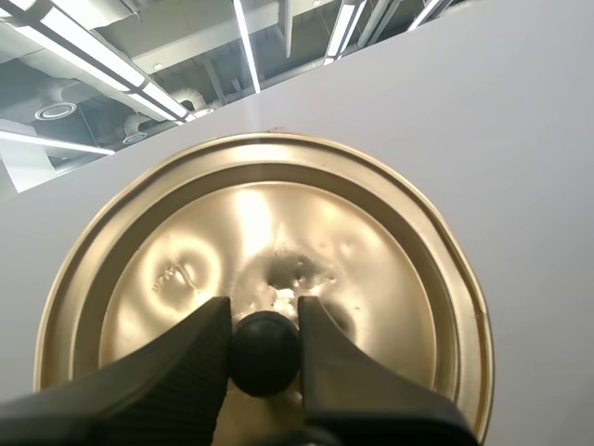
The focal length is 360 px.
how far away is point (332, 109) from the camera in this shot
Around 30 centimetres
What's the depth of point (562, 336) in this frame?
Around 24 centimetres
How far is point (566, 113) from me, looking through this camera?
Around 30 centimetres
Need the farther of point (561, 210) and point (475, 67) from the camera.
Point (475, 67)
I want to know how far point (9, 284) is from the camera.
Around 26 centimetres
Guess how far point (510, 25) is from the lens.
Around 33 centimetres
